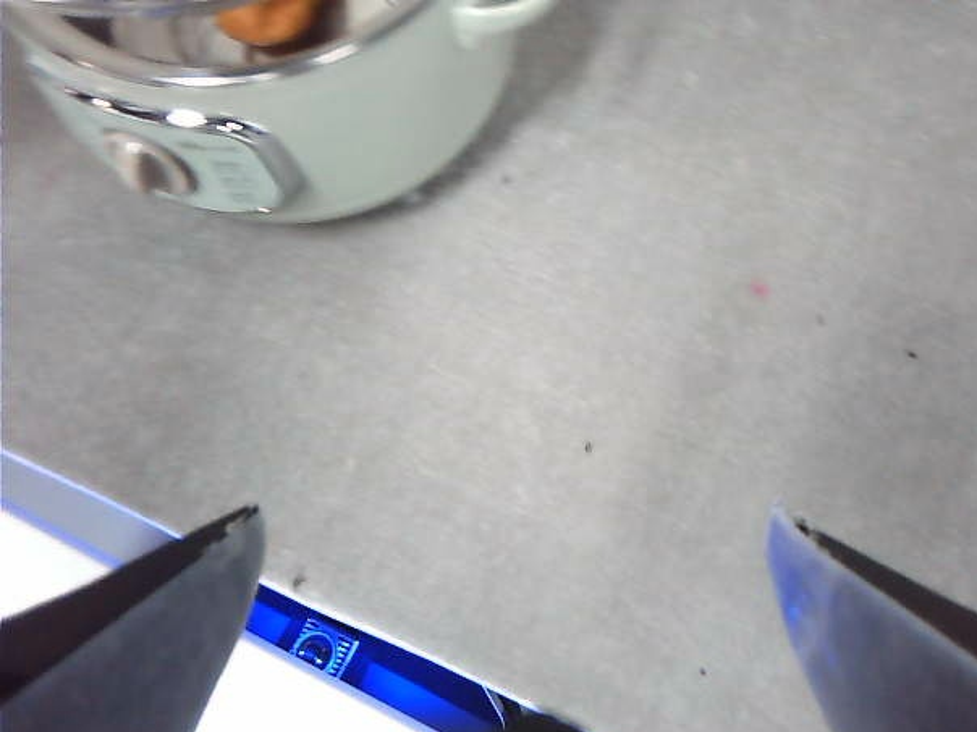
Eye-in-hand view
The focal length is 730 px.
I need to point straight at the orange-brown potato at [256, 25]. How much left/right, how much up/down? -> left 12.9 cm; up 10.6 cm
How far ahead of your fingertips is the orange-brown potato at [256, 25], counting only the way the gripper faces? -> 27.1 cm
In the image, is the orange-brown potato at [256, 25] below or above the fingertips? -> above
